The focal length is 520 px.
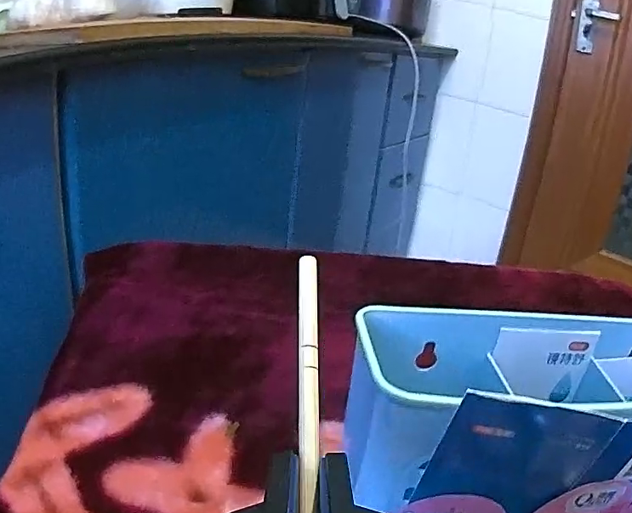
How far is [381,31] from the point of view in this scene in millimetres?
1172

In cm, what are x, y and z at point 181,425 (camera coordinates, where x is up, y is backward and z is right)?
(-9.6, -28.3, -7.7)

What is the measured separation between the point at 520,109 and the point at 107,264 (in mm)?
1292

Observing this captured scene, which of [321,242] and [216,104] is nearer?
[216,104]

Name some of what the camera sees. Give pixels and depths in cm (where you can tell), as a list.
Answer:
- pale wooden chopstick (309, 361)
- light-blue utensil box (384, 443): 17.9 cm

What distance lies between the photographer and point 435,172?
5.205 ft

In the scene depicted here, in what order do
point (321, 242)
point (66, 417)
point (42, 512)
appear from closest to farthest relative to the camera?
1. point (42, 512)
2. point (66, 417)
3. point (321, 242)

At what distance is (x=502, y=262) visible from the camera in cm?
154.3

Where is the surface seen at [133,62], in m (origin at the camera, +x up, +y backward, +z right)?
(0.222, -0.535, -0.199)

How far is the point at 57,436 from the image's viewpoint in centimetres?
25.8

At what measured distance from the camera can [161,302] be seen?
39.3 cm

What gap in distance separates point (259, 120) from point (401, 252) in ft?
3.094

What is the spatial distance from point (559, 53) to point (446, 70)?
0.342 meters

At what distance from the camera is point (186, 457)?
0.860 ft

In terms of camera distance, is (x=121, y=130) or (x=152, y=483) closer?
(x=152, y=483)

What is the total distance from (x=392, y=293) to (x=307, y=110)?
0.535 m

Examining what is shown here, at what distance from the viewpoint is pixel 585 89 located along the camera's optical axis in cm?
125.2

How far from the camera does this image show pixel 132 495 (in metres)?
0.241
